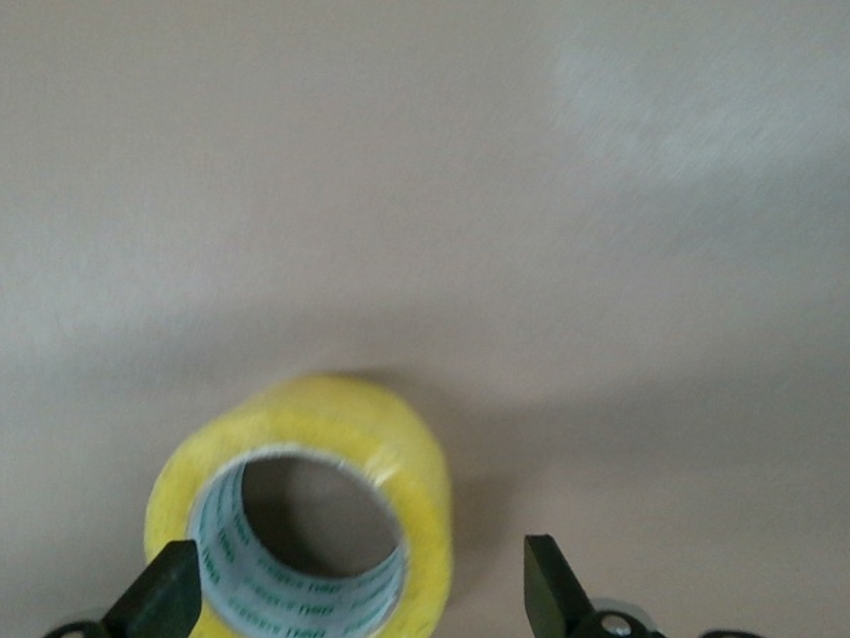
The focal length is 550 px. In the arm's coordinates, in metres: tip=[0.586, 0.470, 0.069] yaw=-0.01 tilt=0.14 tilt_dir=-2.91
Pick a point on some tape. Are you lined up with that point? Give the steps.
Tape: pixel (371, 457)
Going straight down, the gripper lands at: (395, 464)
Error right in the picture ≈ 0.000 m
Error up in the picture ≈ 0.022 m
Picture right, in the arm's axes = (cos(yaw), sin(yaw)) = (cos(-0.01), sin(-0.01)) = (1.000, -0.010)
Picture up, in the arm's axes = (-sin(yaw), cos(yaw)) = (0.010, 1.000)
Move = error right × picture right + error up × picture up = 0.000 × (1.000, -0.010) + 0.022 × (0.010, 1.000) = (0.000, 0.022) m
Target = tip + move = (0.586, 0.470) + (0.000, 0.022) = (0.586, 0.492) m
Distance to move = √(0.000² + 0.022²) = 0.022 m
Lined up (within 0.02 m)? 0.022 ≥ 0.02, so no
